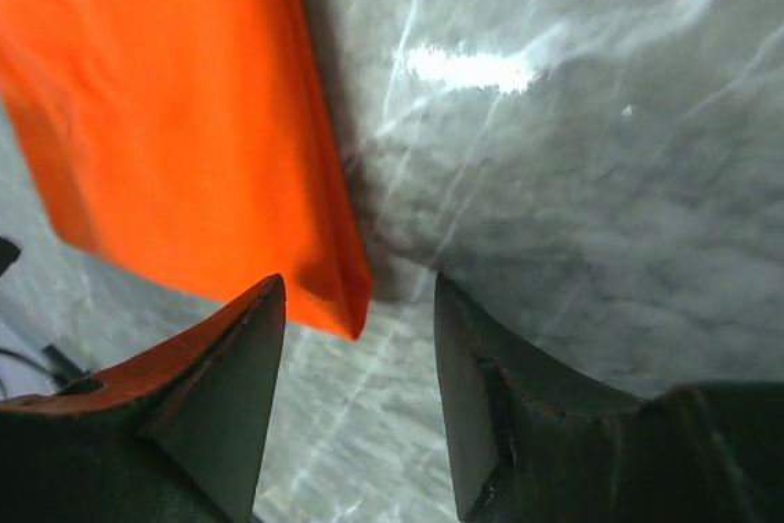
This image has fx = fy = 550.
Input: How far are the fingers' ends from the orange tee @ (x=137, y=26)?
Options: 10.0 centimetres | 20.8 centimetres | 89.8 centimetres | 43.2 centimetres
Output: 10.0 centimetres
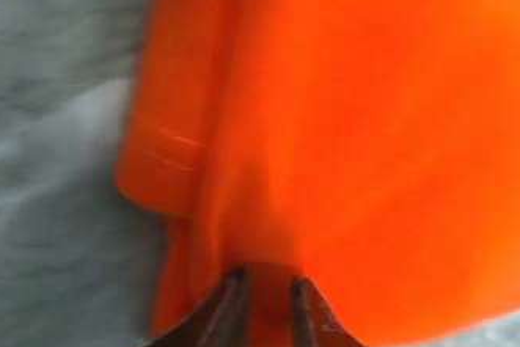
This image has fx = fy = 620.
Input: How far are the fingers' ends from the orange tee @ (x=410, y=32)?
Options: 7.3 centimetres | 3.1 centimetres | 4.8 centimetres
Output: 7.3 centimetres
